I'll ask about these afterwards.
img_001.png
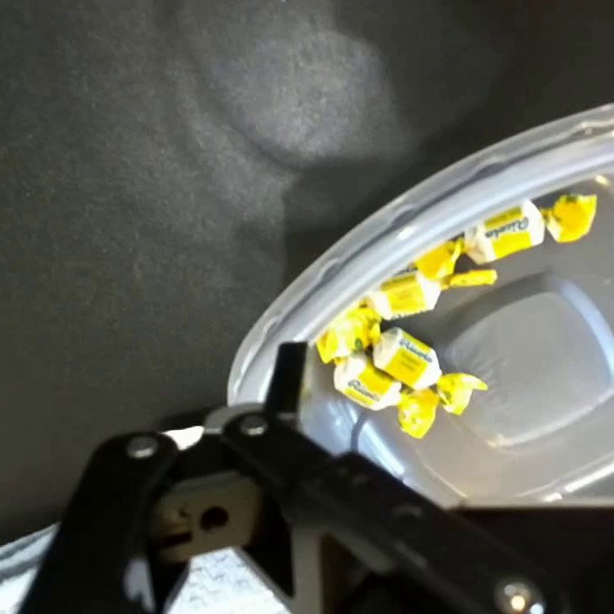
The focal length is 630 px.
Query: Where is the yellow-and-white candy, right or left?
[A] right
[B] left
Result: [A]
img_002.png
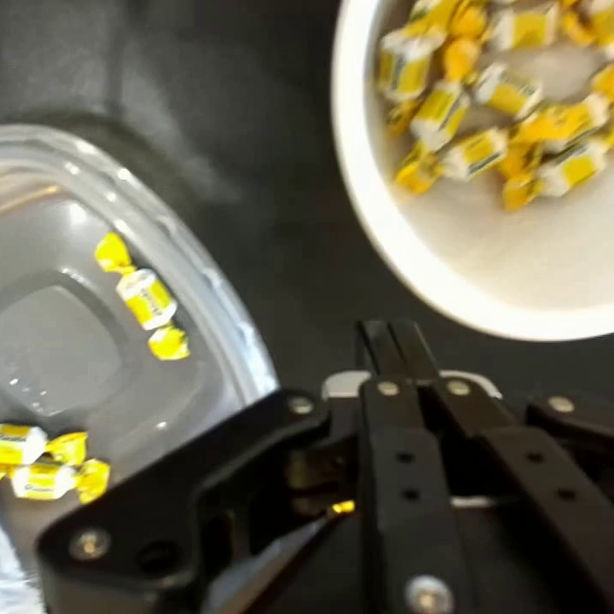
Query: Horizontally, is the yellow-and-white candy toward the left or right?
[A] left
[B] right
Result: [B]
